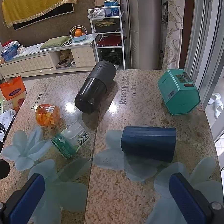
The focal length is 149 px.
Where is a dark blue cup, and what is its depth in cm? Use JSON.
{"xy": [148, 143], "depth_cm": 29.9}
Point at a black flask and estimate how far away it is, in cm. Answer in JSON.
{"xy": [92, 91], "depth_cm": 40.3}
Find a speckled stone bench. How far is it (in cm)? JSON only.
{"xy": [118, 196], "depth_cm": 30.3}
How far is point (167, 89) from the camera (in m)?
0.356
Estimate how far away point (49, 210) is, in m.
0.297
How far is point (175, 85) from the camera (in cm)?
33.0
